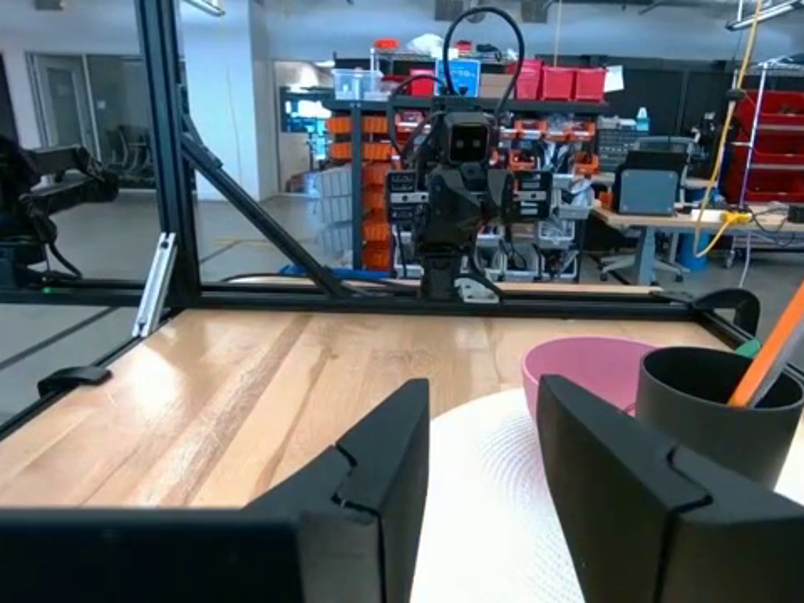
The left/right gap between the gripper fingers and the bowl near (x=597, y=360) measures 14.0 centimetres right.
